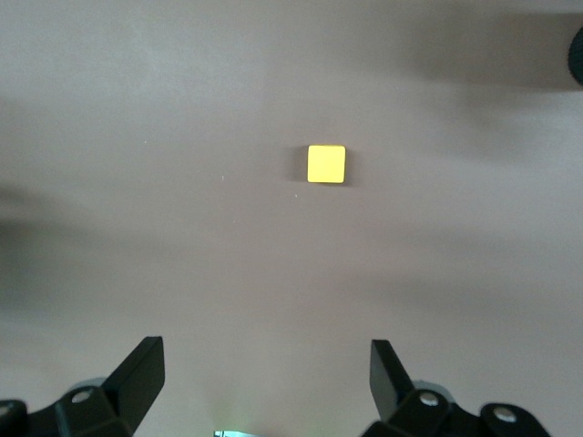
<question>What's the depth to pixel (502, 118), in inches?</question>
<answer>19.7</answer>
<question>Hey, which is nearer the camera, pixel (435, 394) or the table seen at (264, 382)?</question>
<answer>pixel (435, 394)</answer>
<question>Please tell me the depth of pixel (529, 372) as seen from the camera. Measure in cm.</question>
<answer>59.0</answer>
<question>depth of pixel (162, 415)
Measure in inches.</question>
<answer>26.0</answer>
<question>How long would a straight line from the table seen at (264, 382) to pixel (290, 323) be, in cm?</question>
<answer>12.9</answer>
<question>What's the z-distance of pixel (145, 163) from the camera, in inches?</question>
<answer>21.6</answer>
